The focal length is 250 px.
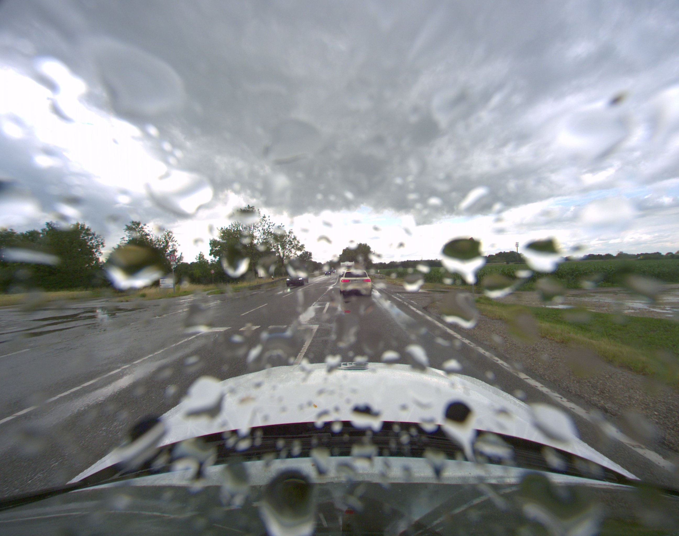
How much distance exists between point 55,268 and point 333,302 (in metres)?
51.0

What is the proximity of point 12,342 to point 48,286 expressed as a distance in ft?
165

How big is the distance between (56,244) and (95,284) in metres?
7.96

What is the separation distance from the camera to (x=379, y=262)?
28.7 m

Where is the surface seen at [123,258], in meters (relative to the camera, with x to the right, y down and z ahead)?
(-33.02, -1.10, 38.02)

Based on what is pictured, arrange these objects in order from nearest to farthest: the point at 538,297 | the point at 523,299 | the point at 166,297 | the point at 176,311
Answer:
the point at 176,311
the point at 523,299
the point at 538,297
the point at 166,297

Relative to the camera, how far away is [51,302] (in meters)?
28.2

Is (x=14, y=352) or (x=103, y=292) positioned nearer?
(x=14, y=352)

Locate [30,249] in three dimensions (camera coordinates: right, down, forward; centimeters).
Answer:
(-4749, -248, 3845)

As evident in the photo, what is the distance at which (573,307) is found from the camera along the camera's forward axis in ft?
35.7

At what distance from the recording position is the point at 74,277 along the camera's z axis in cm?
4708

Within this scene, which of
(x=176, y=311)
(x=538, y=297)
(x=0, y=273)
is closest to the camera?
(x=176, y=311)

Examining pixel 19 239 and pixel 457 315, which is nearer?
pixel 457 315

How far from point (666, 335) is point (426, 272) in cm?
2832

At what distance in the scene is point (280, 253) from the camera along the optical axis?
56.0 meters

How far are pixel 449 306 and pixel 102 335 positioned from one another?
37.2ft

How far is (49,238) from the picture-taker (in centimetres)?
3921

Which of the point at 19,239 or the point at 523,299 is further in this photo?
the point at 19,239

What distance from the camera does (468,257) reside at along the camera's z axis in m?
11.5

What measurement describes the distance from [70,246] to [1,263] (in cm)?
813

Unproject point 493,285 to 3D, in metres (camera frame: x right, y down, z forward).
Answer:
(12.27, 1.54, 20.87)

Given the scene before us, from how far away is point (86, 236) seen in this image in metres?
41.7

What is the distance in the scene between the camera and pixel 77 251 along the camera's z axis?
1643 inches
